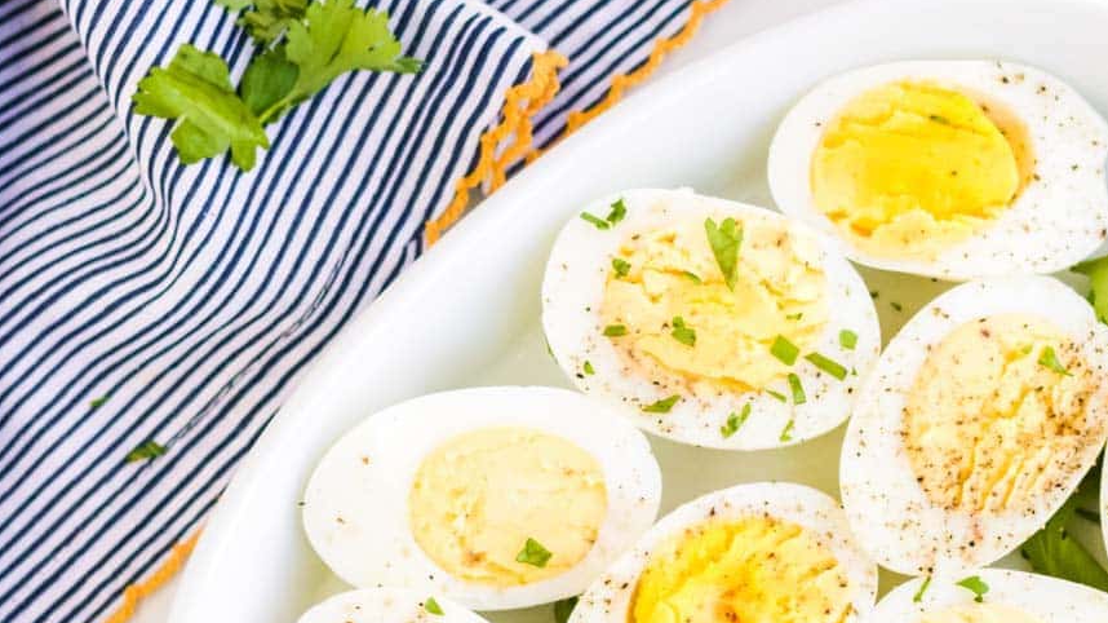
Edge to edge, how wide is the egg white at (426, 423)?
A) 1.2 cm
B) 2.1 cm
C) 3.7 cm
D) 0.7 cm
C) 3.7 cm

Any idea how wide the hard boiled egg half at (482, 496) is?
A) 7.7 cm
B) 3.7 cm
B) 3.7 cm

Let me check the distance from the egg white at (426, 423) to the white oval serving platter at (504, 345).
A) 5.0 cm
B) 2.5 cm
B) 2.5 cm

What is the longest dimension of the egg white at (426, 423)?
A) 11.5 cm
B) 22.2 cm
C) 3.1 cm
D) 5.9 cm
D) 5.9 cm

If you measured the hard boiled egg half at (482, 496) with a tape, what would you get along its longest side?
A) 5.9 cm
B) 3.7 cm
A) 5.9 cm

